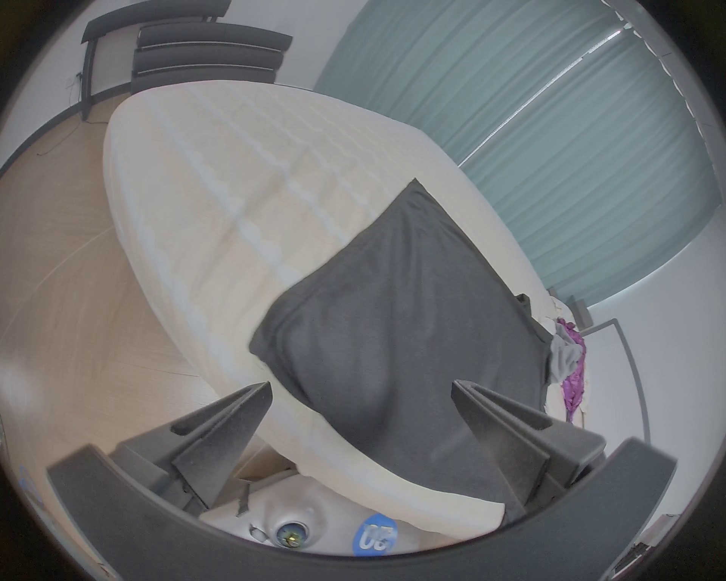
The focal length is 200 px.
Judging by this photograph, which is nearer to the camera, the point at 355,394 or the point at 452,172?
the point at 355,394

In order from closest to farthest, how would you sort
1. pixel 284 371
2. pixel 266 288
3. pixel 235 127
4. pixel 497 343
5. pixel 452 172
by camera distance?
pixel 284 371 → pixel 266 288 → pixel 235 127 → pixel 497 343 → pixel 452 172

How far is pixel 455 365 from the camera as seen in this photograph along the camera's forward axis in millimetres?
201

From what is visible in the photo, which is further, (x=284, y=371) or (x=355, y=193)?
(x=355, y=193)

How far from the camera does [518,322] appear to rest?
15.37 inches

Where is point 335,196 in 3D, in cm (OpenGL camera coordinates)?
(-3.2, 11.1, -22.0)

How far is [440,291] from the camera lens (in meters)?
0.24

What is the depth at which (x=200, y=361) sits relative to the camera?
0.362 ft

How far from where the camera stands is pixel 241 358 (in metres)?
0.11

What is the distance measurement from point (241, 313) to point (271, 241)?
0.06 meters

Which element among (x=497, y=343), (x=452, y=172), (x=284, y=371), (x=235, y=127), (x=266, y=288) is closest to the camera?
(x=284, y=371)

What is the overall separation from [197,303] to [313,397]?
0.328ft

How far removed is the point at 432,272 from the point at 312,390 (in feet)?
0.67

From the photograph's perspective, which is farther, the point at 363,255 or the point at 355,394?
the point at 363,255

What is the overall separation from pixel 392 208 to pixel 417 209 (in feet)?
0.22

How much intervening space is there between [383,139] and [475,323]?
509mm

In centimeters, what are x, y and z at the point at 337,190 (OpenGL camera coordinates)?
(-3.2, 12.4, -22.7)

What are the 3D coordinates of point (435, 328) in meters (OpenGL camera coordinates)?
(0.080, -0.043, -0.207)

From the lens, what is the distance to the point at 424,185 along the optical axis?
0.42m

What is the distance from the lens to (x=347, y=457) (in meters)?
0.12

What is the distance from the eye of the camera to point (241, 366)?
11.1 cm

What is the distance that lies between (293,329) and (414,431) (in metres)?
0.13

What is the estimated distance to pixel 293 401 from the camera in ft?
0.38
